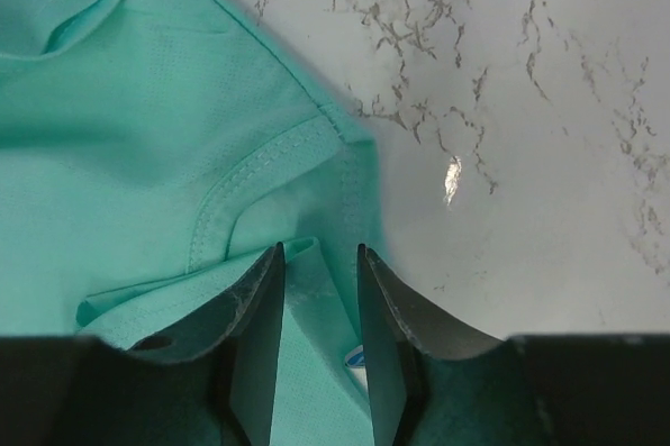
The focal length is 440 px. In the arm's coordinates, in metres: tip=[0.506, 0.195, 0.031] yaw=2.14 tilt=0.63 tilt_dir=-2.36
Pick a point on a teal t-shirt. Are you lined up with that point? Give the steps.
Teal t-shirt: at (151, 145)
Spot straight below the gripper: (323, 249)
Error right in the image: about -0.062 m
Error up in the image: about 0.036 m
Image right, in the arm's axes = (cos(yaw), sin(yaw)) = (cos(2.14), sin(2.14)) = (-0.539, 0.842)
Image up, in the arm's axes = (-sin(yaw), cos(yaw)) = (-0.842, -0.539)
Move = error right * image right + error up * image up = -0.062 * (-0.539, 0.842) + 0.036 * (-0.842, -0.539) = (0.003, -0.072) m
Goal = tip + move = (0.506, 0.195) + (0.003, -0.072) = (0.509, 0.123) m
Distance to move = sqrt(0.003^2 + (-0.072)^2) = 0.072 m
Lined up (within 0.02 m)? 0.072 >= 0.02, so no
